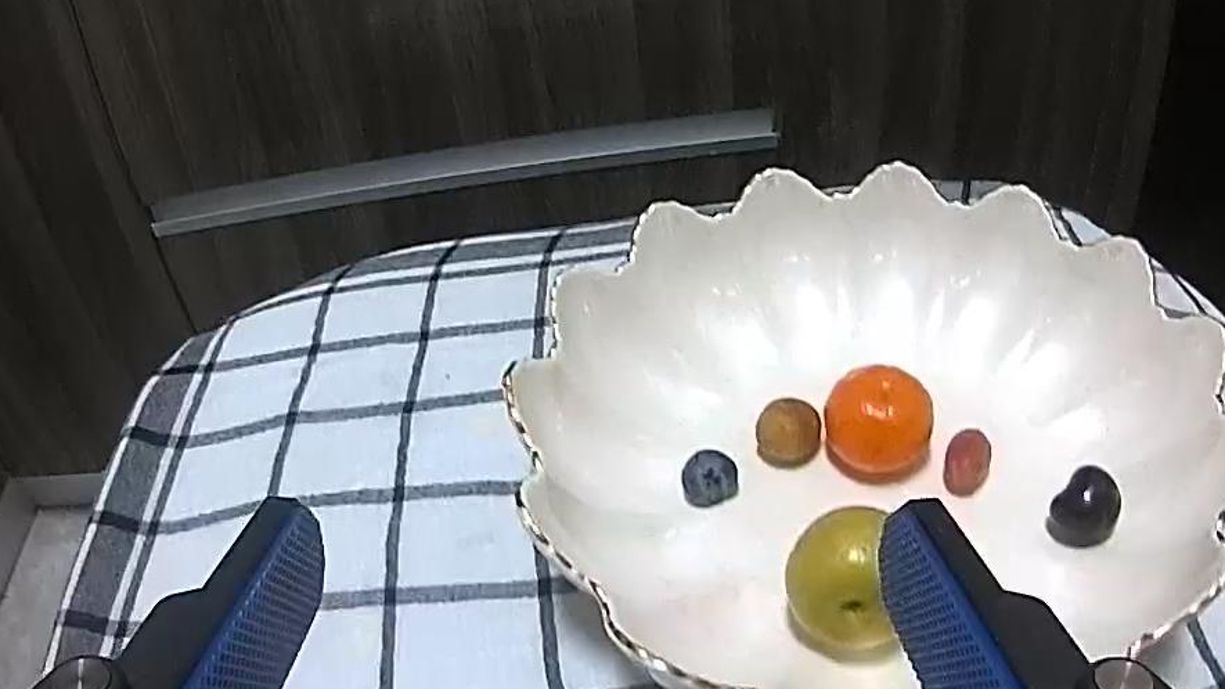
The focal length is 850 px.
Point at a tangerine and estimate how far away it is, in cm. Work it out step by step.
Location: (876, 424)
Edge pixels: (878, 365), (878, 483)
Apparent span = 483 - 365 = 118 px
Physical span ≈ 4.7 cm
Depth = focal length × physical span / apparent span = 850 × 4.7 / 118 = 33.9 cm
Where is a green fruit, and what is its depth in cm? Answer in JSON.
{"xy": [831, 581], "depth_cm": 25.1}
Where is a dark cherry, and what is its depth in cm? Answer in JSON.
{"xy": [1085, 505], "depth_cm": 27.5}
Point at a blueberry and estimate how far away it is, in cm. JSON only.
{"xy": [712, 476], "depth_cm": 32.4}
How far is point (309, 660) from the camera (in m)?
0.288
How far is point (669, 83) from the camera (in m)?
0.709
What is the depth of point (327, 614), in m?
0.305
